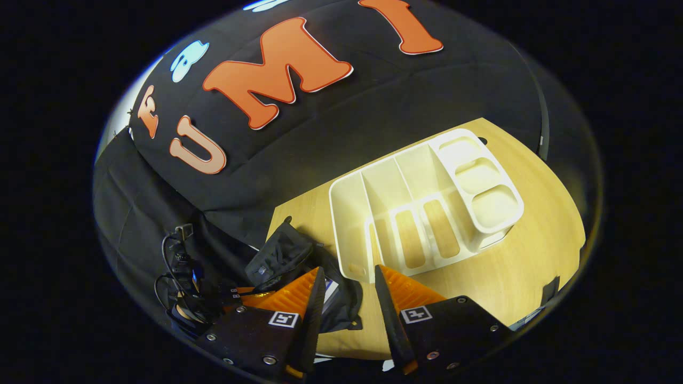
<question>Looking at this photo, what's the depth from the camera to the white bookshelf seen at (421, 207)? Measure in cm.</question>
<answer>Somewhere near 40cm.</answer>
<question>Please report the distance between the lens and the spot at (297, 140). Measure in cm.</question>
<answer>51cm, roughly.</answer>
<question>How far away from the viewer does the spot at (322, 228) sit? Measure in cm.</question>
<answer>That's 57cm.</answer>
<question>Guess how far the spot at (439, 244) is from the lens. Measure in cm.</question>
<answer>Roughly 33cm from the viewpoint.</answer>
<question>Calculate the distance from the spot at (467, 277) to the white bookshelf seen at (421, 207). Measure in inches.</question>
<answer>Roughly 9in.</answer>
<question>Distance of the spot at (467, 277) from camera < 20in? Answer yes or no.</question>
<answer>yes</answer>
